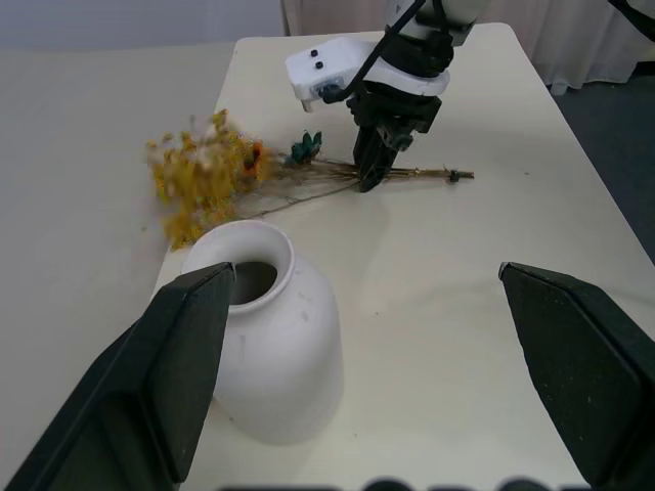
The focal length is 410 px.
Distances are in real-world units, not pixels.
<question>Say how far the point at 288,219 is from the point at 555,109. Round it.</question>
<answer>That's roughly 32 cm.</answer>
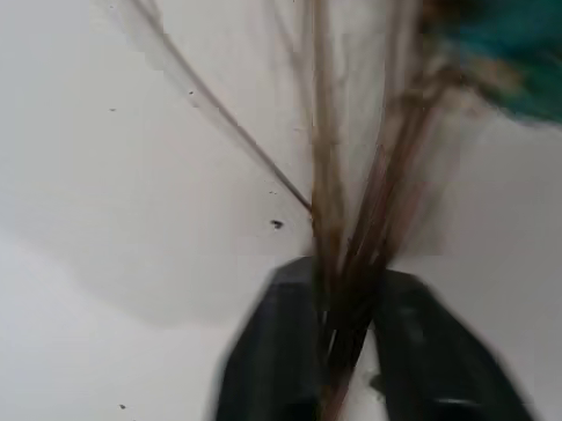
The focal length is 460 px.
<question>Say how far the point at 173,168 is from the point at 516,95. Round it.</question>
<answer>That's roughly 8 cm.</answer>
